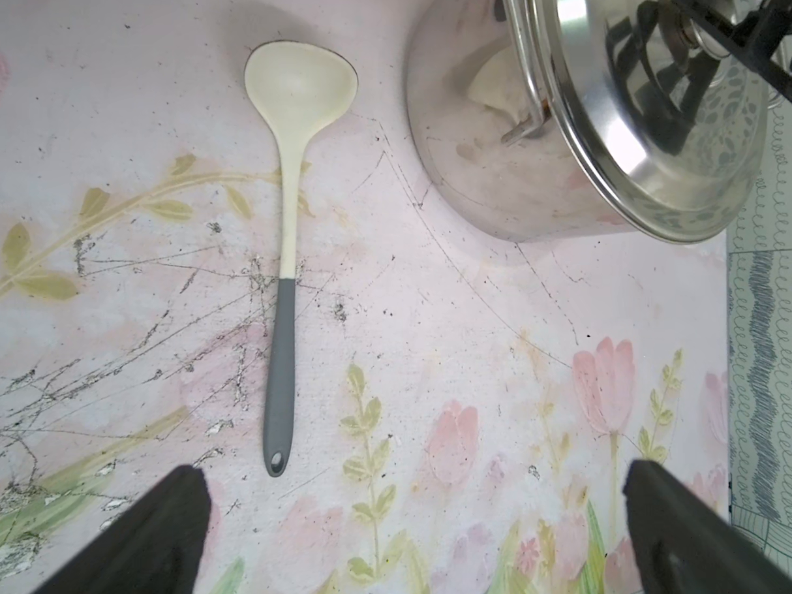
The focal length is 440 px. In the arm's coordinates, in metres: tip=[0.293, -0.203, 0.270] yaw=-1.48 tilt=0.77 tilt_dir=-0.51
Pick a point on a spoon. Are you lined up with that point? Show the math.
Spoon: at (300, 81)
Going straight down, the gripper lands at: (246, 363)
Gap right in the image ≈ 0.022 m
Gap up in the image ≈ 0.190 m
Image right, in the arm's axes = (cos(yaw), sin(yaw)) = (cos(-1.48), sin(-1.48)) = (0.091, -0.996)
Image up, in the arm's axes = (-sin(yaw), cos(yaw)) = (0.996, 0.091)
Move = gap right × image right + gap up × image up = 0.022 × (0.091, -0.996) + 0.190 × (0.996, 0.091) = (0.191, -0.005) m
Goal = tip + move = (0.293, -0.203) + (0.191, -0.005) = (0.484, -0.208) m
Distance to move = √(0.191² + (-0.005)²) = 0.191 m
Lined up (within 0.02 m)? 0.191 ≥ 0.02, so no
